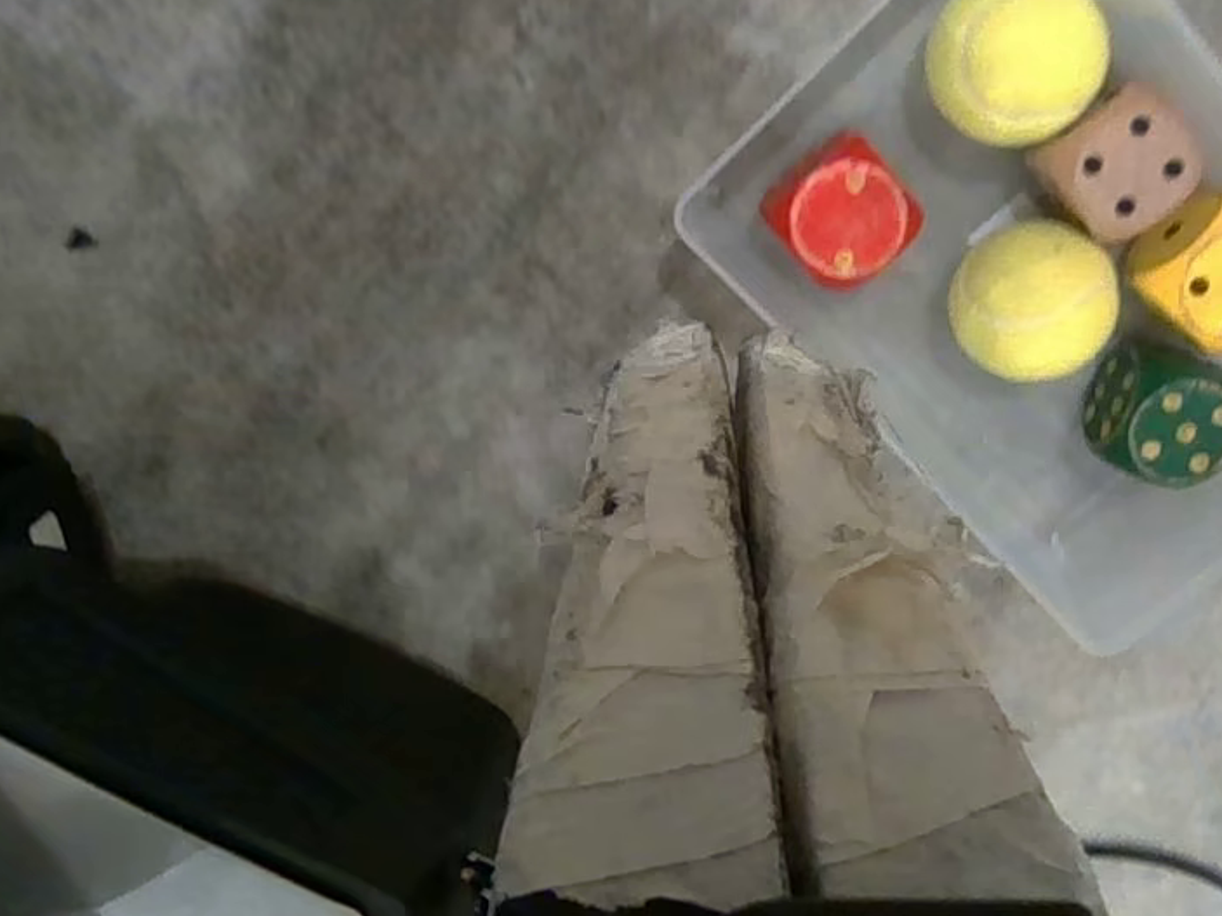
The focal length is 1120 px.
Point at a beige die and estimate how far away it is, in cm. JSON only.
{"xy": [1116, 160], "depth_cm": 41.6}
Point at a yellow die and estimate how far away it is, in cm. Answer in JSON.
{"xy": [1215, 270], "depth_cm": 42.9}
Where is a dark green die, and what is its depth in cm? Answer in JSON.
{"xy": [1162, 411], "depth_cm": 45.0}
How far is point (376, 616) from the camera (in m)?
0.562
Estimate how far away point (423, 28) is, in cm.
46.4
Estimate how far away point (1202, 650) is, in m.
0.546
